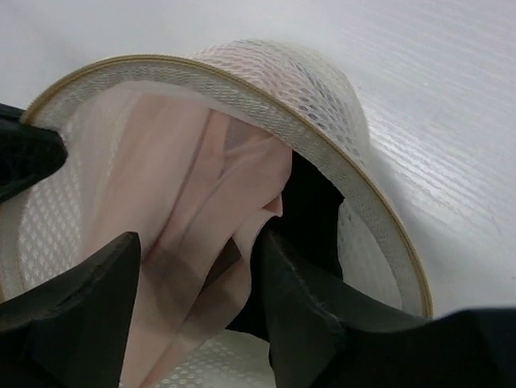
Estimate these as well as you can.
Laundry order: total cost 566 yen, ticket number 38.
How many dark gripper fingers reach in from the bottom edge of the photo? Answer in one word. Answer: Two
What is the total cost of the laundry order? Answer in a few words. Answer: 566 yen
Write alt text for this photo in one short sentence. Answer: A robot gripper over an open white mesh bag with pale pink and black fabric inside.
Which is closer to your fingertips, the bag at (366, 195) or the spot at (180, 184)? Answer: Among the bag at (366, 195) and the spot at (180, 184), the end effector's fingertips are closer to the spot at (180, 184).
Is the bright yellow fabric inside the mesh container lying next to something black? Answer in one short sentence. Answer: The fabric next to the black material is pale pink, not bright yellow.
